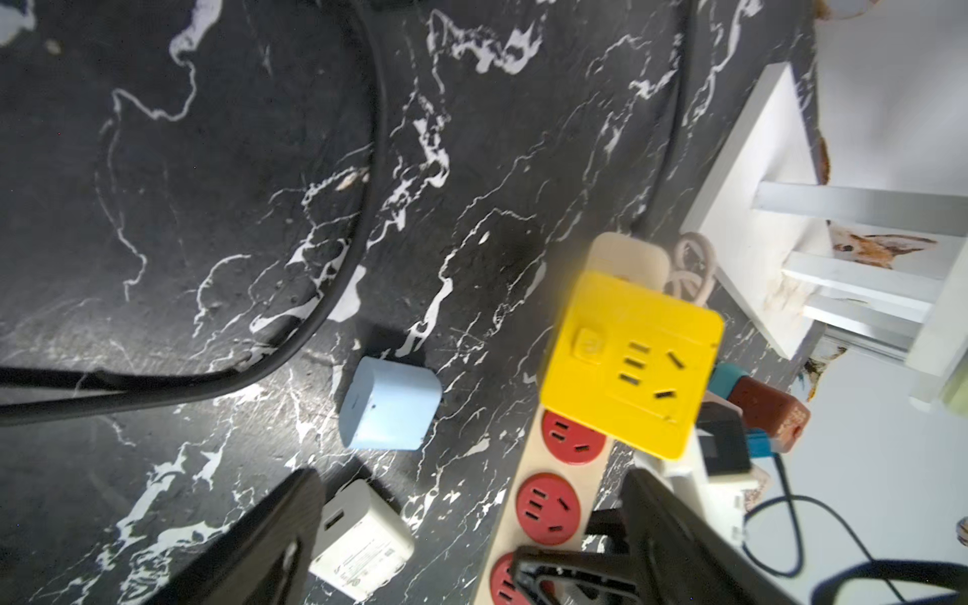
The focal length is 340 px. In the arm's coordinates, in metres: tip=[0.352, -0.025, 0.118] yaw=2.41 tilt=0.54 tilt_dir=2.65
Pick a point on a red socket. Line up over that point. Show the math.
Red socket: at (549, 507)
Going straight down, the gripper lands at: (370, 331)
Error right in the image ≈ 0.072 m
Error up in the image ≈ -0.090 m
Image right, in the arm's axes = (cos(yaw), sin(yaw)) = (cos(2.41), sin(2.41)) = (-0.744, 0.668)
Image up, in the arm's axes = (-sin(yaw), cos(yaw)) = (-0.668, -0.744)
Move = error right × image right + error up × image up = 0.072 × (-0.744, 0.668) + (-0.090) × (-0.668, -0.744) = (0.007, 0.115) m
Target = tip + move = (0.352, -0.025) + (0.007, 0.115) = (0.359, 0.090) m
Length of the move = √(0.007² + 0.115²) = 0.115 m
Lined up to begin with (within 0.02 m)? 0.115 ≥ 0.02, so no
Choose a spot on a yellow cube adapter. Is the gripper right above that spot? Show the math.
Yellow cube adapter: at (637, 345)
Going straight down, the gripper lands at: (370, 331)
Error right in the image ≈ 0.079 m
Error up in the image ≈ 0.016 m (measured parallel to the ground, though from here the point appears below the landing spot)
Image right, in the arm's axes = (cos(yaw), sin(yaw)) = (cos(2.41), sin(2.41)) = (-0.744, 0.668)
Image up, in the arm's axes = (-sin(yaw), cos(yaw)) = (-0.668, -0.744)
Move = error right × image right + error up × image up = 0.079 × (-0.744, 0.668) + 0.016 × (-0.668, -0.744) = (-0.069, 0.041) m
Target = tip + move = (0.352, -0.025) + (-0.069, 0.041) = (0.283, 0.016) m
Length of the move = √((-0.069)² + 0.041²) = 0.080 m
Lined up (within 0.02 m)? 0.080 ≥ 0.02, so no
